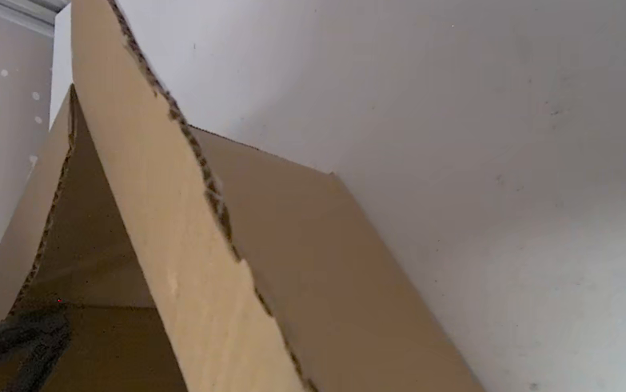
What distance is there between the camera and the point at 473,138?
28.4 centimetres

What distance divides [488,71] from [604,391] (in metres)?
0.158

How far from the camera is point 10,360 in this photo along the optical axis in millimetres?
219

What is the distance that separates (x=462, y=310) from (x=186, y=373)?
0.559 feet

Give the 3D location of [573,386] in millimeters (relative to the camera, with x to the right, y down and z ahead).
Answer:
(117, 80, 225)

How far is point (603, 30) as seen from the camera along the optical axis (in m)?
0.248

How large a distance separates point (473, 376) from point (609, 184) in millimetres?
106

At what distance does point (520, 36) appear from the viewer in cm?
27.7

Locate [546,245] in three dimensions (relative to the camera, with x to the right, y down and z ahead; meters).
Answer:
(0.111, 0.023, 0.246)

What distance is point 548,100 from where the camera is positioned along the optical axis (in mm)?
260

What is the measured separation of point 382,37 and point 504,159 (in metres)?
0.116

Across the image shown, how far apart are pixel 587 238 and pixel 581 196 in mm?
19

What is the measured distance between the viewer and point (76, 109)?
21.4 centimetres

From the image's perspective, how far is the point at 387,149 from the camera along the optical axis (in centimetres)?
32.3

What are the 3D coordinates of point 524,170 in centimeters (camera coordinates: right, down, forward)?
(10.5, -1.1, 26.1)

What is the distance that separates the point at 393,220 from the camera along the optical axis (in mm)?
309

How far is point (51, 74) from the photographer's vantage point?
766 mm
